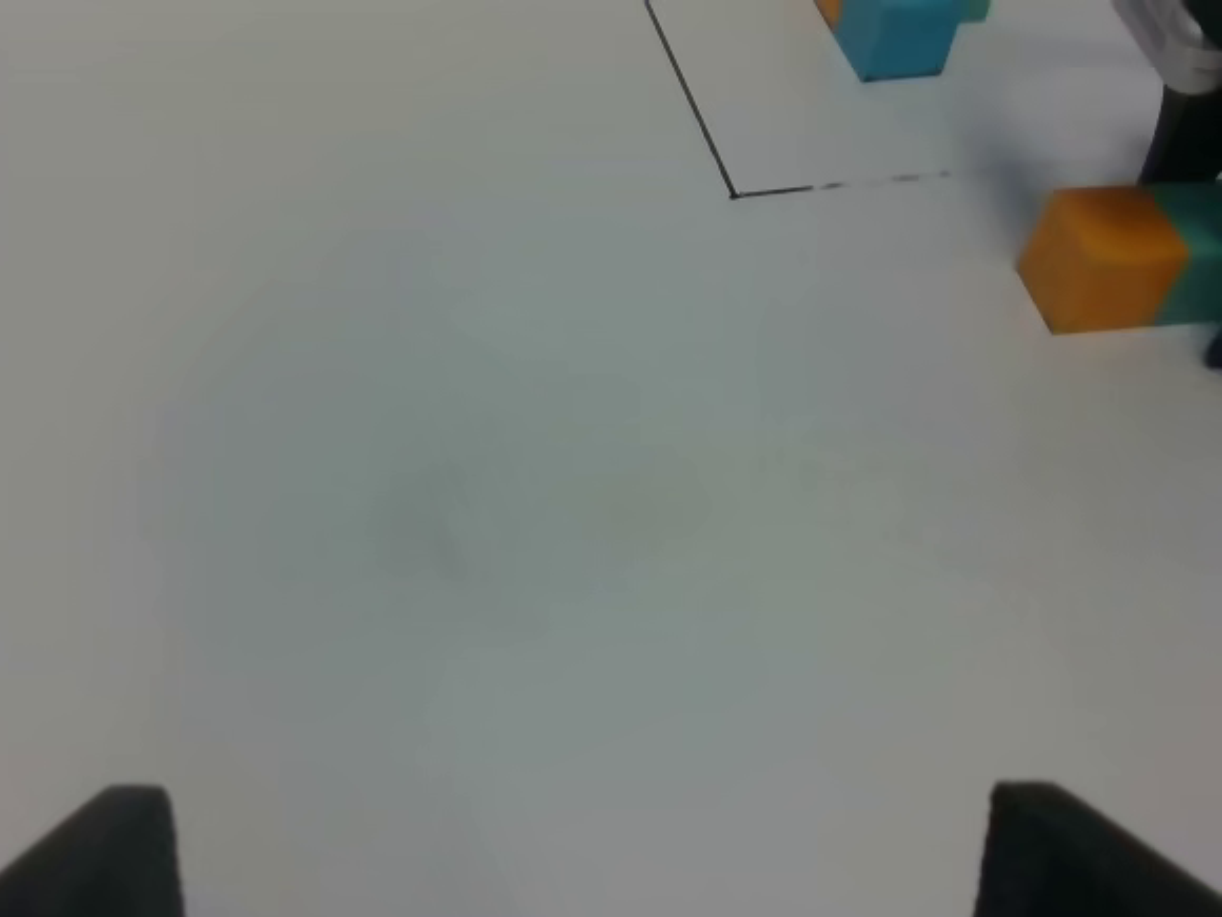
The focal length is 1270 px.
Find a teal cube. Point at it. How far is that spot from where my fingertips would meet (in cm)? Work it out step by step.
Where the fingertips would meet: pixel (593, 825), depth ≈ 12.4 cm
Teal cube: pixel (892, 41), depth ≈ 57.4 cm
Ahead = object depth - fingertip depth = 57.4 - 12.4 = 45.0 cm
Right of the fingertips ≈ 14.5 cm
Down from the fingertips ≈ -24.1 cm
Straight-line distance = sqrt(ahead^2 + right^2 + down^2) = sqrt(45.0^2 + 14.5^2 + (-24.1)^2) = 53.1 cm
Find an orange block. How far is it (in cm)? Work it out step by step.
Pixel: (1102, 262)
Opposite edges: (1104, 188), (1104, 329)
Size in the image = 329 - 188 = 141 px
Physical size ≈ 5.3 cm
Depth = focal length * physical size / size in the image = 1270 * 5.3 / 141 = 47.7 cm
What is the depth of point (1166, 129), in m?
0.492
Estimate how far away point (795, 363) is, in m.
0.480
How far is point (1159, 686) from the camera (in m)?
0.405
